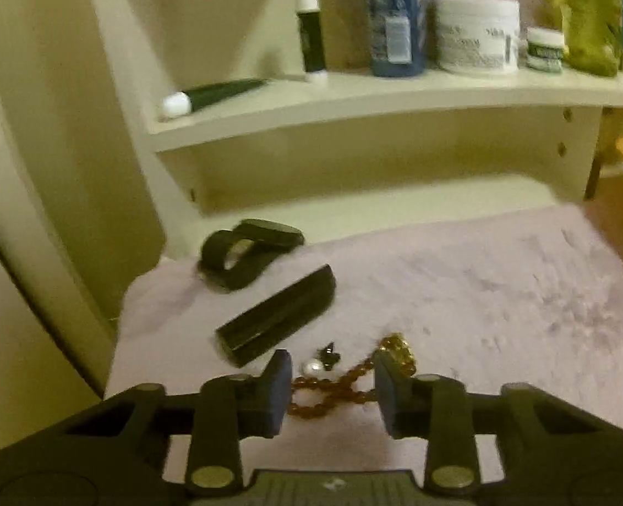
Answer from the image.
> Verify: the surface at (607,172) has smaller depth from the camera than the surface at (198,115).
nope
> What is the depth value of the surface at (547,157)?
32.8 cm
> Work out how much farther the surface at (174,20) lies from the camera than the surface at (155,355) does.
5.1 cm
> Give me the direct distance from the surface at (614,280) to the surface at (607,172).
15.0 cm
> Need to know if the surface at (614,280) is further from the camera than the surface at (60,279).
nope
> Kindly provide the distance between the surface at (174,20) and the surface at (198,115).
9.9 cm
